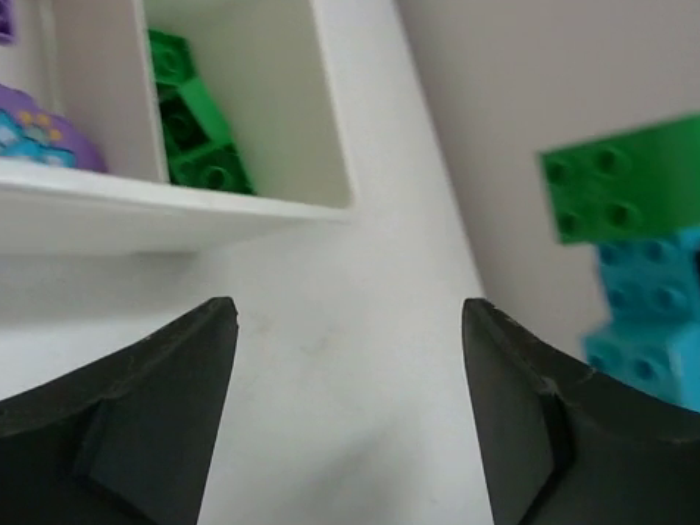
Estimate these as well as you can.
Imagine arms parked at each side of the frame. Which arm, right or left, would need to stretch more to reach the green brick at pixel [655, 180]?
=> Left
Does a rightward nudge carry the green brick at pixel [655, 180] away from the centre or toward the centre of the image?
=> Away from the centre
